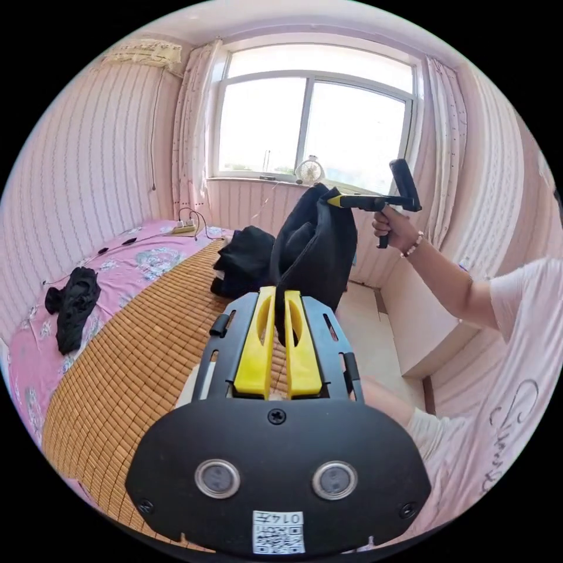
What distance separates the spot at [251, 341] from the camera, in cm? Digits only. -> 7.9
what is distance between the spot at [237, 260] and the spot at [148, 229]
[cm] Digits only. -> 130.1
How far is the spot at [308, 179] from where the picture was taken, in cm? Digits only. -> 135.5
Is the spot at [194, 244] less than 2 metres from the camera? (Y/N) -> Y
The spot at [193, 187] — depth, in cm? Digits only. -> 147.7
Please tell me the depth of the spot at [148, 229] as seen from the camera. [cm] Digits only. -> 118.4
